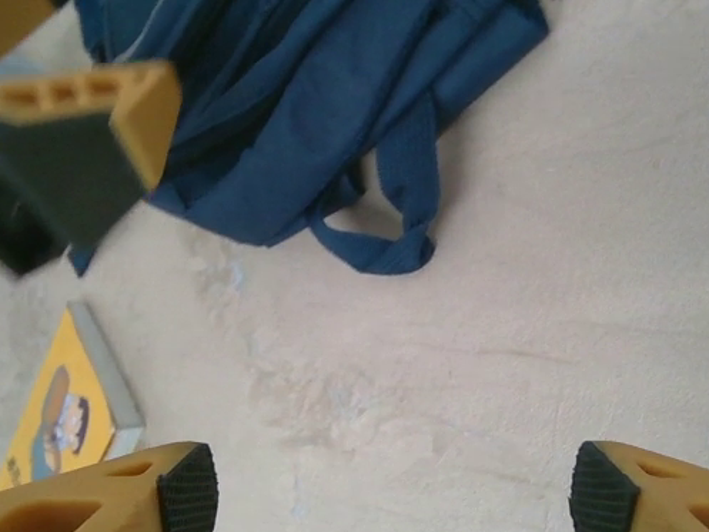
| camera range gap the surface at x=440, y=317 over the surface at x=80, y=489 | 6.0 inches. |
| camera-to-surface at x=230, y=365 distance | 12.6 inches. |
| the surface at x=50, y=497 or the surface at x=204, y=487 farther away | The surface at x=204, y=487. |
